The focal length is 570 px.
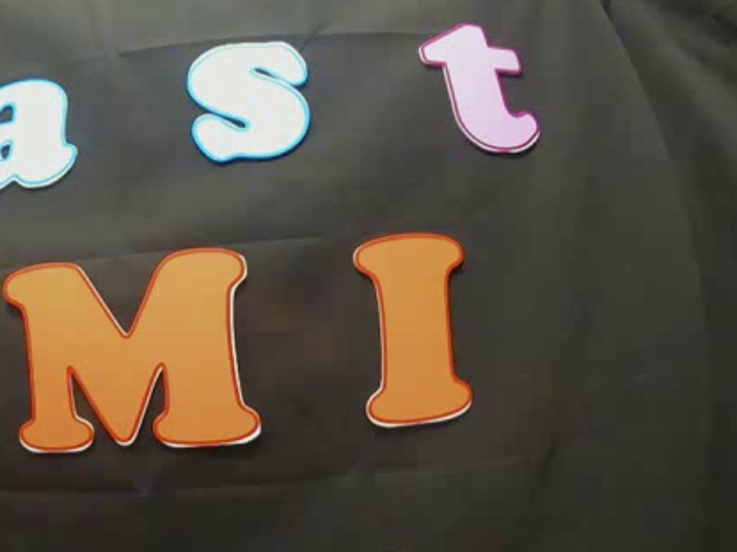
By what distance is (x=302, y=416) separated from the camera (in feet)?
2.656

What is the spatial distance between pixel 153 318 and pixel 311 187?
1.084ft

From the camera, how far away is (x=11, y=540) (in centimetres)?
70.1

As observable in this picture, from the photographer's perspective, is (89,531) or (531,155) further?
(531,155)

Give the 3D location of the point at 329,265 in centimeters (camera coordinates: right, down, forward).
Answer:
(-5.7, -1.8, 84.9)

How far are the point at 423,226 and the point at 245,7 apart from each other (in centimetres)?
56.9

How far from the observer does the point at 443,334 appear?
33.79 inches

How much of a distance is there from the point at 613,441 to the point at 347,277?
1.786ft

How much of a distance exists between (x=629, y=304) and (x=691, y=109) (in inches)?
18.35

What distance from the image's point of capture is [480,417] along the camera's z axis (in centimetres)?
84.9

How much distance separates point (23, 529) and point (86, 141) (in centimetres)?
75.0

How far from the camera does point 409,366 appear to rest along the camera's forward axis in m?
0.843

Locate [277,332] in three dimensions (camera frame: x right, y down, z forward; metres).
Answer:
(-0.131, 0.094, 0.821)

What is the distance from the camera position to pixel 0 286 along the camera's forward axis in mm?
755

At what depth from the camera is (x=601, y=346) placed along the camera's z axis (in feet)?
2.918

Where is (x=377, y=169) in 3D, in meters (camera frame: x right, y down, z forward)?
(0.019, -0.192, 0.894)

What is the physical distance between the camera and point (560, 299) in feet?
2.954

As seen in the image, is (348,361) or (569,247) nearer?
(348,361)

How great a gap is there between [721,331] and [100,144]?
1110 millimetres

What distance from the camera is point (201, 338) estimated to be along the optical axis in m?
0.797

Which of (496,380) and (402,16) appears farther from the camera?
(402,16)
